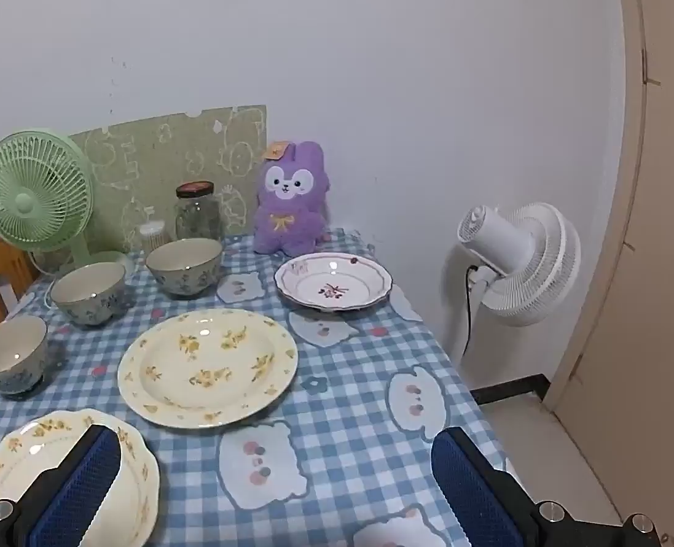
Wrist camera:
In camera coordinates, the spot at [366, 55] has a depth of 26.9 in.
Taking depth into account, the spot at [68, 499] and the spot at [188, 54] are 29.4 in apart.
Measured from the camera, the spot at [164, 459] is 12.0 in away.
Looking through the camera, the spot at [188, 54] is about 23.5 in away.
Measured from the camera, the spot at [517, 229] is 29.5 in away.
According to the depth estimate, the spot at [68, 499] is 2.3 in from the camera.
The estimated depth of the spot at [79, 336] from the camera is 18.5 in.
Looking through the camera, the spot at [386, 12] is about 25.5 in away.
